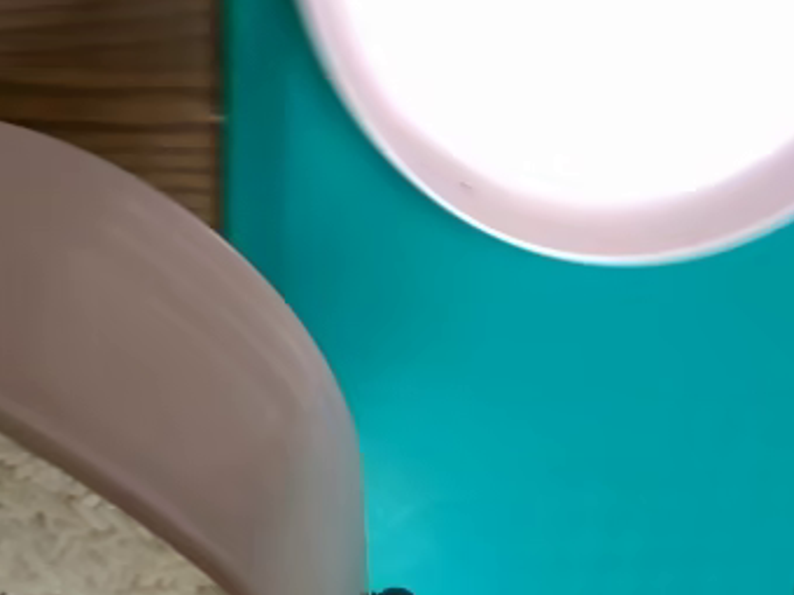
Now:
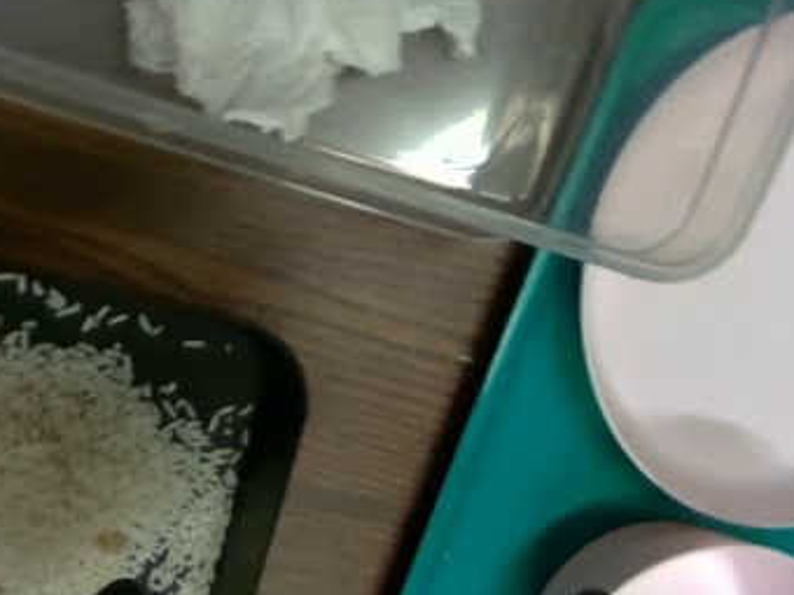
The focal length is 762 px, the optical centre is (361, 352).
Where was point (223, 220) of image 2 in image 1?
out of view
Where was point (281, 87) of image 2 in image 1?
out of view
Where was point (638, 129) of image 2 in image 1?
out of view
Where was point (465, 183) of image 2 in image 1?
out of view
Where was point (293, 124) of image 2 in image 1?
out of view
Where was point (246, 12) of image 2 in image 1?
out of view
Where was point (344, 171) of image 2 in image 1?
out of view
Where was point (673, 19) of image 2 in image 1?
out of view
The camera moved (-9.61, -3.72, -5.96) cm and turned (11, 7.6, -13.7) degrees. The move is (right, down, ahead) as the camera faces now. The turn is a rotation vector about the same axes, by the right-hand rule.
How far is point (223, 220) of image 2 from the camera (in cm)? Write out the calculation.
Same point in image 1: out of view, so can't triangulate
Estimated depth ~ 25.0 cm
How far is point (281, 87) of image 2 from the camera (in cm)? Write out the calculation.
Same point in image 1: out of view, so can't triangulate
Estimated depth ~ 20.1 cm
